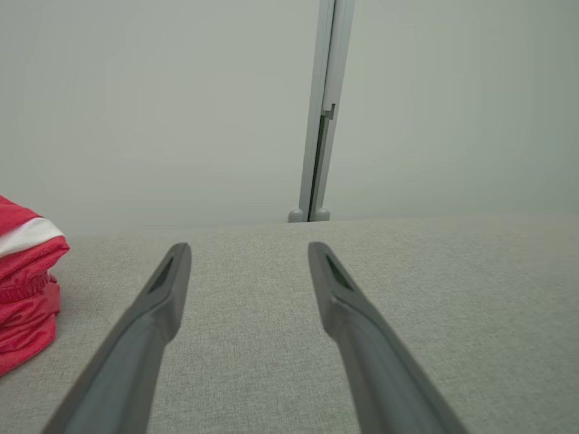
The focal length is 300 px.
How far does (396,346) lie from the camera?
2.61 inches

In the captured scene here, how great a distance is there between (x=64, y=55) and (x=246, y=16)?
363mm

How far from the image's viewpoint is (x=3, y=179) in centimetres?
59.6

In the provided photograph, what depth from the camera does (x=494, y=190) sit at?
3.021 ft

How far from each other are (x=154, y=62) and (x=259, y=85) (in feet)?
0.720

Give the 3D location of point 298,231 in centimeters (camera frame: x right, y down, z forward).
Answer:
(1.3, 2.1, 43.3)

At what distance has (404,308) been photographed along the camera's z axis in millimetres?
288

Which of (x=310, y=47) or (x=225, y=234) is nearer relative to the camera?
(x=225, y=234)

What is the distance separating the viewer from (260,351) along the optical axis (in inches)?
9.08

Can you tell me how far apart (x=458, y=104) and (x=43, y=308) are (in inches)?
35.37

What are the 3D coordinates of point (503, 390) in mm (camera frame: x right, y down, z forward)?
(156, 126, 221)

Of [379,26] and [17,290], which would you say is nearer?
[17,290]

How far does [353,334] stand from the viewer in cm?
7.1

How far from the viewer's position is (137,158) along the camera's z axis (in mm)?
652

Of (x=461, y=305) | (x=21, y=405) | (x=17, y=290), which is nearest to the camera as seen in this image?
(x=21, y=405)

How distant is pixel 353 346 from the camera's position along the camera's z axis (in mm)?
69

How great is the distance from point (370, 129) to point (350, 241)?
43.8cm

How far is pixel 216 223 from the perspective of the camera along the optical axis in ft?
2.511

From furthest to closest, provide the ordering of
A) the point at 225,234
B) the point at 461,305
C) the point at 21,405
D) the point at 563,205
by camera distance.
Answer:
the point at 563,205 > the point at 225,234 > the point at 461,305 > the point at 21,405

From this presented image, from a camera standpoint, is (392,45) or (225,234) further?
(392,45)

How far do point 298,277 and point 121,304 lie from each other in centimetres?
18.0

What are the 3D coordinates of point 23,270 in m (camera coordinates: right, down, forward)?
(-0.196, 0.039, 0.194)

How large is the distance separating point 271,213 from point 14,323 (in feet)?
2.061
